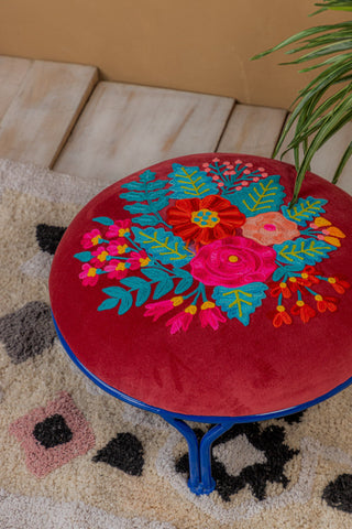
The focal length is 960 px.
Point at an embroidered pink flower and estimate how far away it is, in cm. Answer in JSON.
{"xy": [233, 262], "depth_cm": 121.2}
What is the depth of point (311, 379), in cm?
112.8
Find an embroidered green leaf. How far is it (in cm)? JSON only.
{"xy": [303, 251], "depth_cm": 122.1}
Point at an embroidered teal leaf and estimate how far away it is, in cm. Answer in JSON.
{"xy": [163, 246], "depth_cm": 124.1}
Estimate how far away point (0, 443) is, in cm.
135.4
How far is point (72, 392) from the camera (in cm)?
140.2
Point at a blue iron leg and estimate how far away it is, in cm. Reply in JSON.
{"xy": [199, 453], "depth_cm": 127.6}
